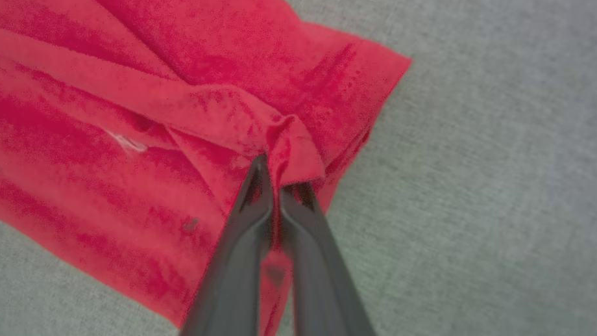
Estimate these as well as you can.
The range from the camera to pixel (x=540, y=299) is 13.0 cm.
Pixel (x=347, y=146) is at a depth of 11.2 cm.
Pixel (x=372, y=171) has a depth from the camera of 12.2 cm.
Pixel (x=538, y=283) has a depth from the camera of 13.0 cm.
